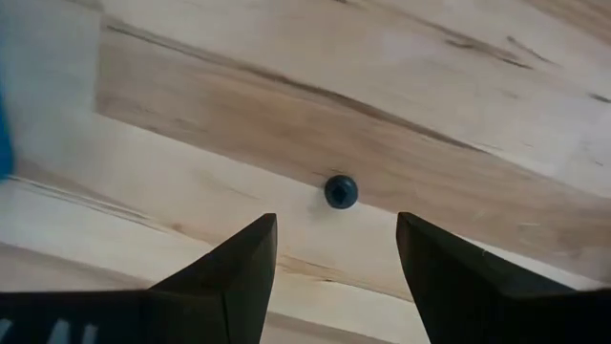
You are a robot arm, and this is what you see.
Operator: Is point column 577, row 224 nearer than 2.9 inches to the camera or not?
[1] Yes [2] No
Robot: 2
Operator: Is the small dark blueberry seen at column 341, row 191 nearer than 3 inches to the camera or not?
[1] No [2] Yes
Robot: 1
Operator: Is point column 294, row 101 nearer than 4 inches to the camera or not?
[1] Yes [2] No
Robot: 2
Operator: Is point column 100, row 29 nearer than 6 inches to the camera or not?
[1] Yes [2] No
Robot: 1
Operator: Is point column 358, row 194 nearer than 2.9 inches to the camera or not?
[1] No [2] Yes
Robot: 1
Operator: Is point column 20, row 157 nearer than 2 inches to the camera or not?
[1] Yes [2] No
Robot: 2
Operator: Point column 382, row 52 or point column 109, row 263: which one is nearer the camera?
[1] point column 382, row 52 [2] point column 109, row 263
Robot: 1
